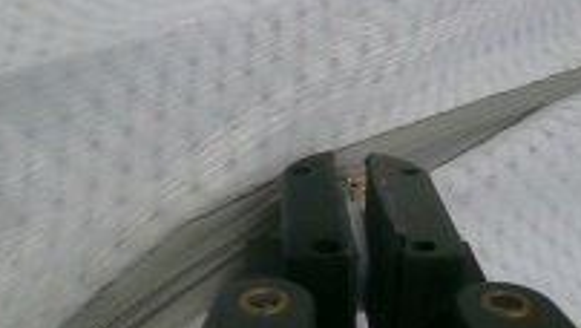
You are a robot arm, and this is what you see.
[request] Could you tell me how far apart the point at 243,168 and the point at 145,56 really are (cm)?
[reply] 2.8 cm
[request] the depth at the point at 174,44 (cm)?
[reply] 12.7 cm
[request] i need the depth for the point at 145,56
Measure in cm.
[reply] 12.2 cm
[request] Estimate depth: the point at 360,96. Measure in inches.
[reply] 5.9 in
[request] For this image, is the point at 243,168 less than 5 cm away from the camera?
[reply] no
